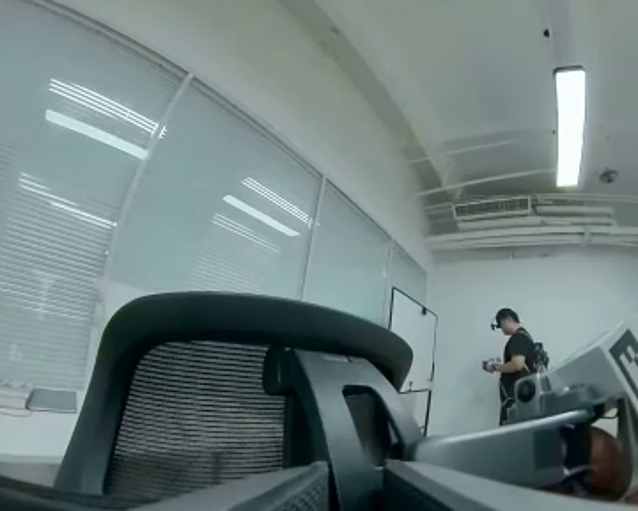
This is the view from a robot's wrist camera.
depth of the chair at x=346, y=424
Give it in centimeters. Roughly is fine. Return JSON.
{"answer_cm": 10}

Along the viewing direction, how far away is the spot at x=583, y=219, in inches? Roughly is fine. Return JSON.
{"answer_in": 85}

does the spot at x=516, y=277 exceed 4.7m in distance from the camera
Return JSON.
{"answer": false}

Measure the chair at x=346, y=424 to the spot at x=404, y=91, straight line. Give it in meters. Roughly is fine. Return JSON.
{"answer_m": 2.70}

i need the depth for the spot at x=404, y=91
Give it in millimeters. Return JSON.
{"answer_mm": 2214}

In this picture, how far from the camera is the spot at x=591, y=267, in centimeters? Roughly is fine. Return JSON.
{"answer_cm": 223}

